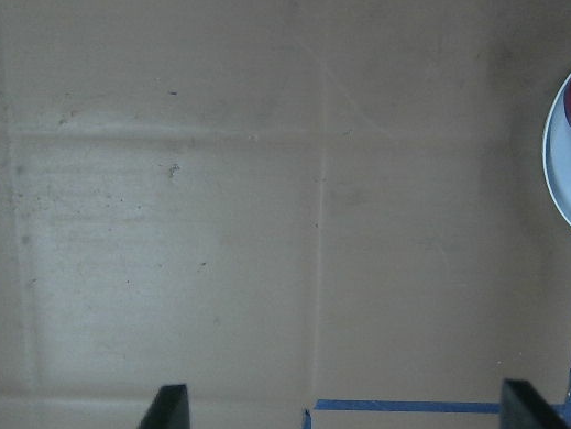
What depth would a depth sensor at the camera report for the point at column 497, row 200?
Answer: About 16.3 inches.
Distance of the point at column 174, row 119 from camera < 40 inches? Return a boolean.
Answer: True
Give the depth of the point at column 267, row 100 relative to the camera.
Answer: About 15.9 inches.
how much behind the point at column 465, row 78 is the point at column 54, row 355
Answer: About 2.4 inches.
What distance separates the point at column 30, row 305 from the camera?
Answer: About 17.6 inches.
Give me the range from the camera to the point at column 237, row 119.
Answer: About 16.1 inches.
